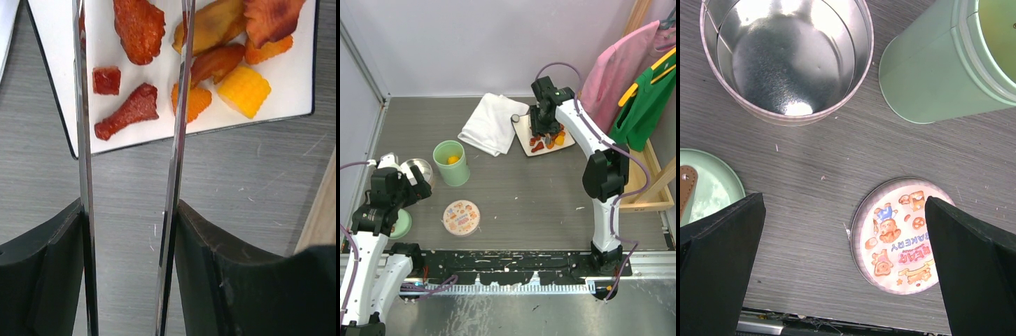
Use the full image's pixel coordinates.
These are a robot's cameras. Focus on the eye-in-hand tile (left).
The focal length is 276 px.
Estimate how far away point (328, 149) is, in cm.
27.1
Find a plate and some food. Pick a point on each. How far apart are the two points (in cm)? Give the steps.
Plate: pixel (54, 56), depth ≈ 22.0 cm
Food: pixel (137, 112), depth ≈ 22.5 cm
Difference in the image plane ≈ 8.0 cm
Depth difference = 22.5 - 22.0 = 0.5 cm
Total distance = sqrt(difference in the image plane^2 + depth difference^2) = sqrt(8.0^2 + 0.5^2) = 8.0 cm
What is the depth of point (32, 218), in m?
0.307
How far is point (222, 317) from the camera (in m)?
0.068
